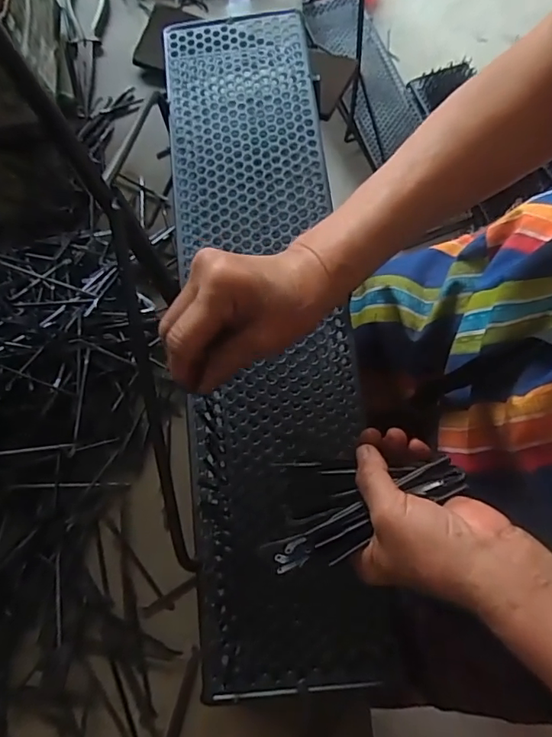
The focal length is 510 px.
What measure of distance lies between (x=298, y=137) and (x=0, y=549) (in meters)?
0.466

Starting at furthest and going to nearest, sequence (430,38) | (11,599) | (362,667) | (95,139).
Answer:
(430,38), (95,139), (11,599), (362,667)

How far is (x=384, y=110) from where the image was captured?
1.086 meters

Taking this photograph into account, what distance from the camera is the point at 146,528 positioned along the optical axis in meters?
0.479

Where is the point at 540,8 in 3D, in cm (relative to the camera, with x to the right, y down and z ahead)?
(62.4, -85.2, 120.2)

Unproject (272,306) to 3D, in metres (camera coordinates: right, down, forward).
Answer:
(-0.002, -0.037, 0.302)

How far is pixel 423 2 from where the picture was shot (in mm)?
1254

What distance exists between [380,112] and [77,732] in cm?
114.0

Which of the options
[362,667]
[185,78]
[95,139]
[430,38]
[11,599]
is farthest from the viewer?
[430,38]

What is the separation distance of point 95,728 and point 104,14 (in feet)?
2.560

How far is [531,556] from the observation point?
0.955 ft

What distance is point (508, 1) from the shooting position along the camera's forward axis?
1.220 meters

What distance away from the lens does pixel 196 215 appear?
46.3 cm

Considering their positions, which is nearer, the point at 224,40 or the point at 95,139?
the point at 224,40

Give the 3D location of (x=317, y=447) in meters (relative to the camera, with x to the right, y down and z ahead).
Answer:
(0.032, 0.061, 0.402)

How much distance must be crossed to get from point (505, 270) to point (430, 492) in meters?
0.201

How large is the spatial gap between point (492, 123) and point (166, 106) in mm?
320

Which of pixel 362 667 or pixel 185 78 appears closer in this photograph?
pixel 362 667

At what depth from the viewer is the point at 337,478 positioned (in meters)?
0.355

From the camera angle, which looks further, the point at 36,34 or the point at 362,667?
the point at 36,34

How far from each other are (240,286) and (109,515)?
299 millimetres

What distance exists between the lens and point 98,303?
0.509 meters

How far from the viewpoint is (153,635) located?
450 mm
